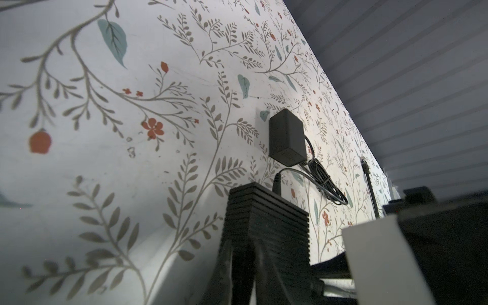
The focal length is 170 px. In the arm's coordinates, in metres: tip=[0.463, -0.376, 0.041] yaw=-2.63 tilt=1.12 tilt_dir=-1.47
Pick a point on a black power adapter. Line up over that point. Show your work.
Black power adapter: pixel (286, 137)
Spot straight below the gripper: (242, 251)
Offset right in the picture ≈ 0.056 m
Offset up in the picture ≈ 0.094 m
Picture right, in the arm's axes = (cos(yaw), sin(yaw)) = (cos(-2.63), sin(-2.63)) = (-0.872, -0.490)
Picture up, in the arm's axes = (-sin(yaw), cos(yaw)) = (0.490, -0.872)
Move = offset right × picture right + offset up × picture up = 0.056 × (-0.872, -0.490) + 0.094 × (0.490, -0.872) = (-0.003, -0.109) m
New position = tip + move = (0.463, -0.376) + (-0.003, -0.109) = (0.460, -0.485) m
Length of the move = √((-0.003)² + (-0.109)²) = 0.109 m
Lined up already (within 0.02 m)? 0.109 ≥ 0.02, so no
